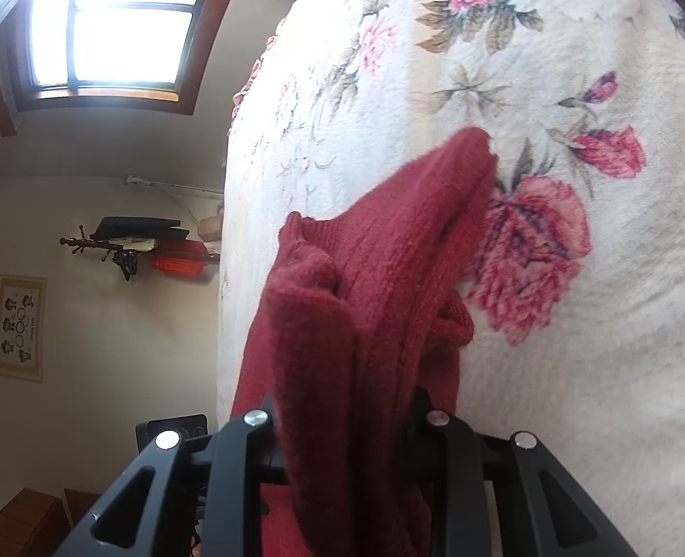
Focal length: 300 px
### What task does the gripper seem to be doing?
Handling or folding a garment

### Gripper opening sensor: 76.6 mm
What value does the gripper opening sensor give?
76.6 mm

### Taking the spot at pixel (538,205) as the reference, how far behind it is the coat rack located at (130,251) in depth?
Looks like 1.63 m.

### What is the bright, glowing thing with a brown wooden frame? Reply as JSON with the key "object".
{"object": "window"}

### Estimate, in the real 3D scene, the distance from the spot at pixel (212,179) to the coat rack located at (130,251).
Just about 1.04 m.

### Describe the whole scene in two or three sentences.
A black two-fingered gripper is at a piece of red knitted fabric on a pale cloth printed with pink flowers. The view is turned sideways, with a wood-framed window, a rack with things hanging on it and a framed picture in the background. A dark object and some brown wooden furniture can also be seen near the lower left.

